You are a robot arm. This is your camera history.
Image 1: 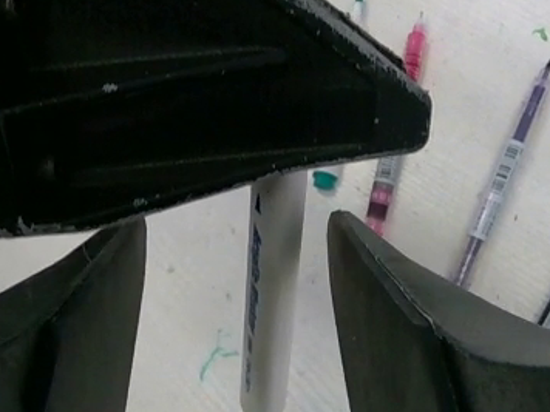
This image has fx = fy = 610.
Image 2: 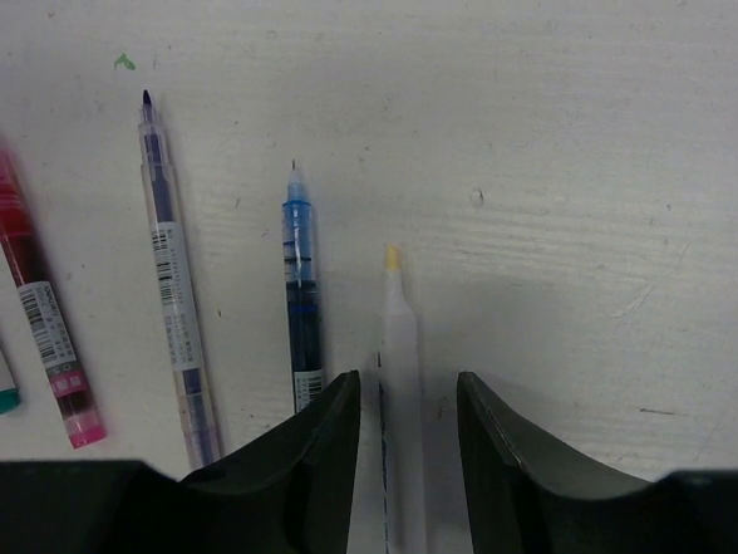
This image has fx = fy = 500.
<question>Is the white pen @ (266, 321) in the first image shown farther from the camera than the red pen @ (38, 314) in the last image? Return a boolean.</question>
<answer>false</answer>
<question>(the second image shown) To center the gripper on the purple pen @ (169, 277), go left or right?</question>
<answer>left</answer>
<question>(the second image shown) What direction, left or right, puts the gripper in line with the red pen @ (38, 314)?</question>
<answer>left</answer>
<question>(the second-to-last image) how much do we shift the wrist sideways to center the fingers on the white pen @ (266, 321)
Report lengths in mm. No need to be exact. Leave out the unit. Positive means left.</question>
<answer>-8</answer>
